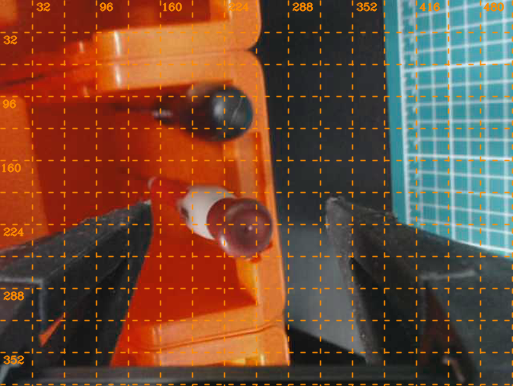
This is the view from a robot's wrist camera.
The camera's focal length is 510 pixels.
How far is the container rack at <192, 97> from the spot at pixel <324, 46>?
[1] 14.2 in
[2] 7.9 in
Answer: 2
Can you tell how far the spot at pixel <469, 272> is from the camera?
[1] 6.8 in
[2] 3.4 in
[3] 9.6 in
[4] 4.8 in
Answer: 2
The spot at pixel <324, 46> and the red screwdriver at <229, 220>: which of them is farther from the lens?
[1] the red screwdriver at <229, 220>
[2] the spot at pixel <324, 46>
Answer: 2
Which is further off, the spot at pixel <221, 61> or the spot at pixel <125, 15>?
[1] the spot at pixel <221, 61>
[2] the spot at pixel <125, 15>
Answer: 2
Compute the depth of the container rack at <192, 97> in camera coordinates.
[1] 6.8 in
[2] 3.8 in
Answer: 1
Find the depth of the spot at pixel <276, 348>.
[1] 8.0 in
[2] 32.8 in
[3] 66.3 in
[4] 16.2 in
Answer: 1
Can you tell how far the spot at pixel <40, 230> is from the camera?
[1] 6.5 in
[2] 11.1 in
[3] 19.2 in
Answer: 1
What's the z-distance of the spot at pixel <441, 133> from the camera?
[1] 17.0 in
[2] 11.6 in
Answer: 2
